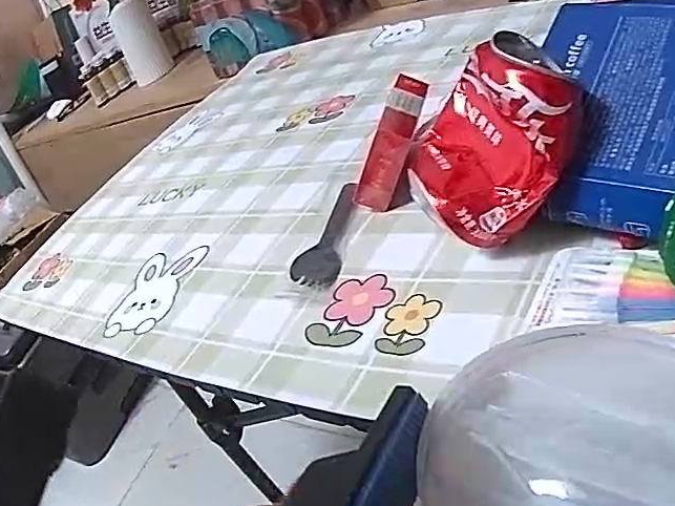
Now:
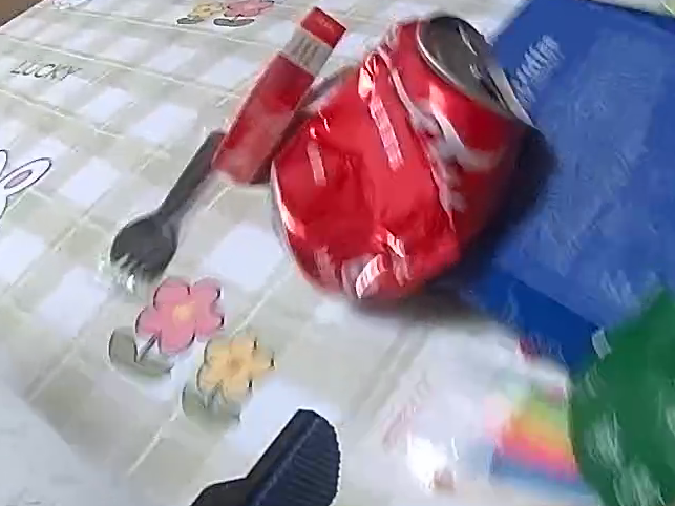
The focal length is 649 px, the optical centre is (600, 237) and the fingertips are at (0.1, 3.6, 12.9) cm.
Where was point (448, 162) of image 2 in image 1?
[536, 115]
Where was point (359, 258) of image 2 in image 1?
[490, 211]
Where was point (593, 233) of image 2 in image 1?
[646, 141]
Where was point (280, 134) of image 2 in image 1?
[403, 163]
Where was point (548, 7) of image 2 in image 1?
[572, 15]
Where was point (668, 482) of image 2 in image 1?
out of view
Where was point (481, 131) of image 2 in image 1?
[554, 92]
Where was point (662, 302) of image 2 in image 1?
out of view
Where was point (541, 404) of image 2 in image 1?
[642, 264]
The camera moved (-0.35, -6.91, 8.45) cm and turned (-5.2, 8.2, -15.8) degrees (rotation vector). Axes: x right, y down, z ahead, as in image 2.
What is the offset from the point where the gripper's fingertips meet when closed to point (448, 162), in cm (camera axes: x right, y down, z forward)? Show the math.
Match in image 1: (536, 115)
Lens distortion: small
Without the rotation = (536, 115) rotated by (5.2, -8.2, 15.8) degrees = (485, 24)
Parallax in y = 24 − 162 = -138 px
Pixels from centre = 24 − 237 = -213 px
Depth = (focal length × move down − pixels from centre × move ahead) ÷ parallax = (649 × (-6.91) − (-213) × 8.45) ÷ (-138) = (-4484.59 − (-1799.85)) ÷ (-138) = -2684.74 ÷ (-138) = 19.5 cm
Right of the camera = (x − centre x) × depth ÷ focal length = (448 − 600) × 19.5 ÷ 649 = -4.6 cm
Down from the camera = (y − centre y) × depth ÷ focal length = (162 − 237) × 19.5 ÷ 649 = -2.3 cm
From the fingertips = (right, down, depth) − fingertips = (-4.6, -2.3, 19.5) − (0.1, 3.6, 12.9) = (-4.7, -5.9, 6.6) cm
Would closing now pinch that exact spot? no
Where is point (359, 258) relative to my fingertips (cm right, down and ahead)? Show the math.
Match in image 1: (490, 211)
Lens distortion: small
Without the rotation = (490, 211) rotated by (5.2, -8.2, 15.8) degrees = (411, 107)
Parallax in y = 107 − 258 = -151 px
Pixels from centre = 107 − 237 = -130 px
Depth = (focal length × move down − pixels from centre × move ahead) ÷ parallax = (649 × (-6.91) − (-130) × 8.45) ÷ (-151) = (-4484.59 − (-1098.5)) ÷ (-151) = -3386.09 ÷ (-151) = 22.4 cm
Right of the camera ≈ -8.7 cm
Down from the camera ≈ 0.8 cm
From the fingertips = (right, down, depth) − fingertips = (-8.7, 0.8, 22.4) − (0.1, 3.6, 12.9) = (-8.8, -2.8, 9.5) cm
Would closing now pinch that exact spot? no
